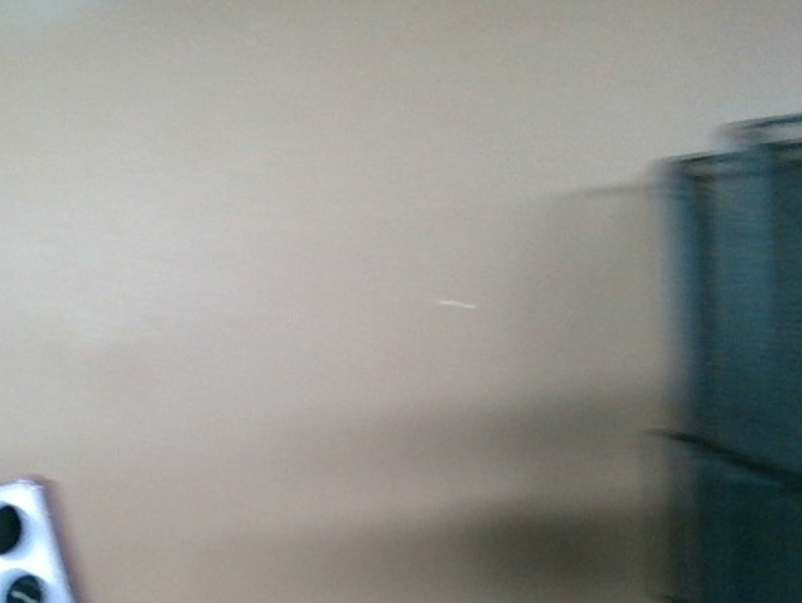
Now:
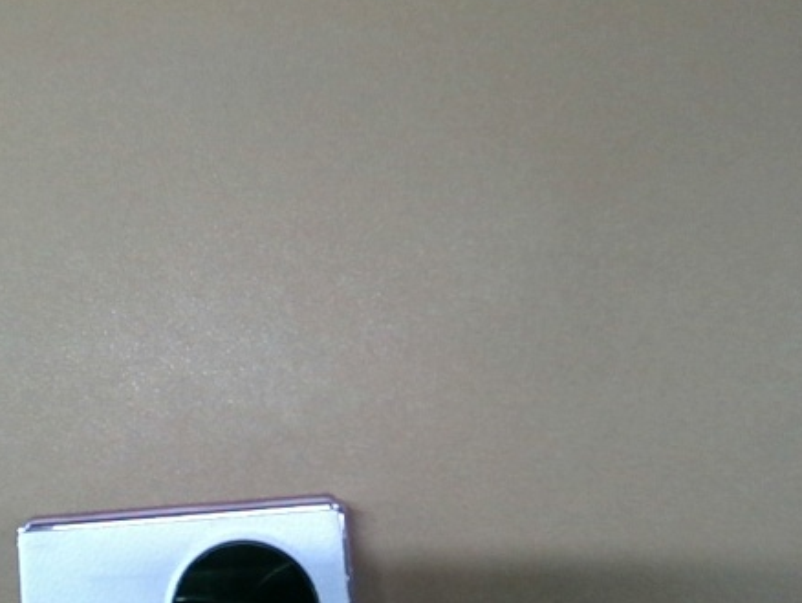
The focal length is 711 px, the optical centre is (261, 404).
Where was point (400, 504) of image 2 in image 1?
[68, 476]
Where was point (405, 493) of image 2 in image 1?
[69, 471]
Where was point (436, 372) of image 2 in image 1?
[72, 420]
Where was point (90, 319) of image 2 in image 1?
out of view
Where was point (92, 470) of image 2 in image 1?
out of view
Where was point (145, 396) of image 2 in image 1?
out of view
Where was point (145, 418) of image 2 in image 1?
out of view
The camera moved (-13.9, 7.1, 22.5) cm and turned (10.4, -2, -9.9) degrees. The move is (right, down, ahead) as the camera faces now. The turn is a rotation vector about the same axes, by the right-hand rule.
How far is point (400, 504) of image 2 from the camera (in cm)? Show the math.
In image 1: (68, 476)
Lens distortion: small
Corrected for the turn = (68, 476) rotated by (-10.4, 2, 9.9) degrees = (68, 575)
Shift in x = 68 - 400 = -332 px
Pixels from centre = 68 - 261 = -193 px
Depth = (focal length * move right - pixels from centre * move ahead) / shift = (711 * (-13.9) - (-193) * 22.5) / (-332) = (-9882.9 - (-4342.5)) / (-332) = -5540.4 / (-332) = 16.7 cm
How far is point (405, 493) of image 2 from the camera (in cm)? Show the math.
In image 1: (69, 471)
Lens distortion: small
Corrected for the turn = (69, 471) rotated by (-10.4, 2, 9.9) degrees = (70, 570)
Shift in x = 70 - 405 = -335 px
Pixels from centre = 70 - 261 = -191 px
Depth = (focal length * move right - pixels from centre * move ahead) / shift = (711 * (-13.9) - (-191) * 22.5) / (-335) = (-9882.9 - (-4297.5)) / (-335) = -5585.4 / (-335) = 16.7 cm
